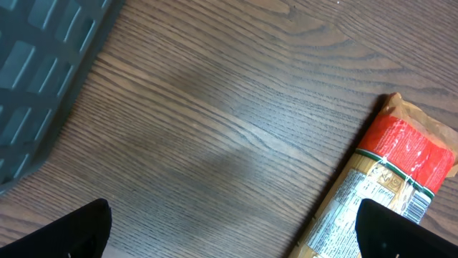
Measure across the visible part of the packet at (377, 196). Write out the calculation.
Real span ≈ 8.0 cm
Edge pixels: (341, 173), (419, 223)
Apparent span = sqrt((419 - 341)^2 + (223 - 173)^2) = 93 px
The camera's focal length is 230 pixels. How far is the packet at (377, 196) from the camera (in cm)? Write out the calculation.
Distance from the camera = focal length * real span / apparent span = 230 * 8.0 / 93 = 19.8 cm
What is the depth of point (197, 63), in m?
0.222
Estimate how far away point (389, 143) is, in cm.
20.4
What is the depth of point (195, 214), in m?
0.221
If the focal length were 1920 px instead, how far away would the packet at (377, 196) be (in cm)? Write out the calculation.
Distance from the camera = focal length * real span / apparent span = 1920 * 8.0 / 93 = 165.2 cm
